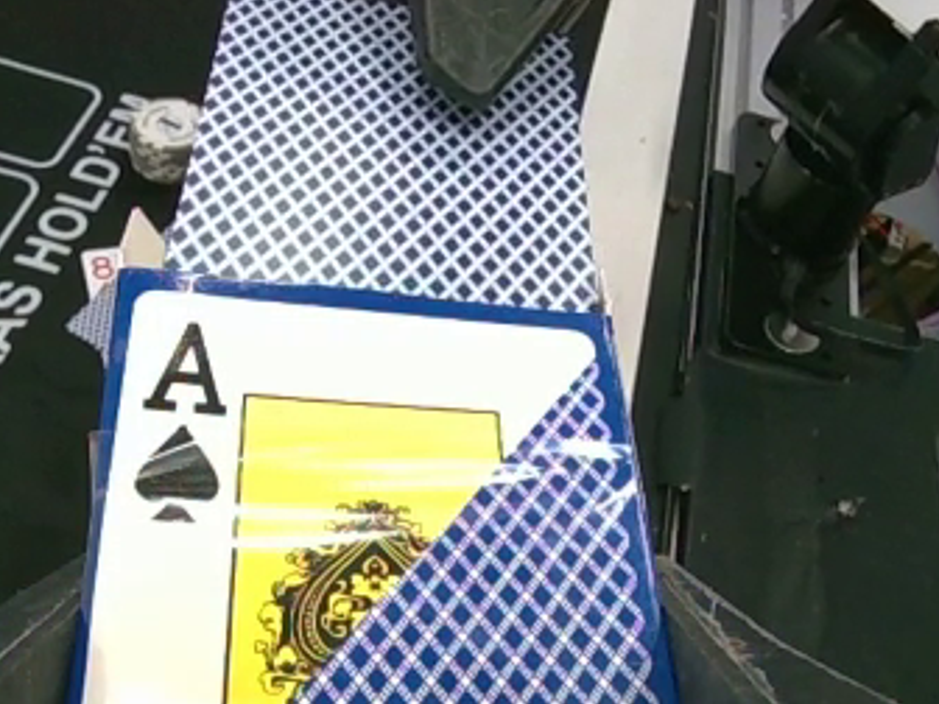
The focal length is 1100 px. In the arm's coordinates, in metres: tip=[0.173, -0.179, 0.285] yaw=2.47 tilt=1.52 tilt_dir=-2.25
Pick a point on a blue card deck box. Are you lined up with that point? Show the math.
Blue card deck box: at (378, 688)
Where the gripper would land if it went straight down: (390, 574)
Offset right in the image: about -0.005 m
Offset up in the image: about -0.035 m
Image right, in the arm's axes = (cos(yaw), sin(yaw)) = (cos(2.47), sin(2.47)) = (-0.783, 0.622)
Image up, in the arm's axes = (-sin(yaw), cos(yaw)) = (-0.622, -0.783)
Move = offset right * image right + offset up * image up = -0.005 * (-0.783, 0.622) + (-0.035) * (-0.622, -0.783) = (0.026, 0.024) m
Target = tip + move = (0.173, -0.179) + (0.026, 0.024) = (0.199, -0.155) m
Distance to move = sqrt(0.026^2 + 0.024^2) = 0.035 m
Lined up (within 0.02 m)? 0.035 >= 0.02, so no
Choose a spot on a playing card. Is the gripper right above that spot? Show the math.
Playing card: at (378, 155)
Where the gripper would land if it went straight down: (390, 574)
Offset right in the image: about -0.007 m
Offset up in the image: about 0.065 m
Image right, in the arm's axes = (cos(yaw), sin(yaw)) = (cos(2.47), sin(2.47)) = (-0.783, 0.622)
Image up, in the arm's axes = (-sin(yaw), cos(yaw)) = (-0.622, -0.783)
Move = offset right * image right + offset up * image up = -0.007 * (-0.783, 0.622) + 0.065 * (-0.622, -0.783) = (-0.035, -0.055) m
Target = tip + move = (0.173, -0.179) + (-0.035, -0.055) = (0.138, -0.234) m
Distance to move = sqrt((-0.035)^2 + (-0.055)^2) = 0.065 m
Lined up (within 0.02 m)? 0.065 >= 0.02, so no
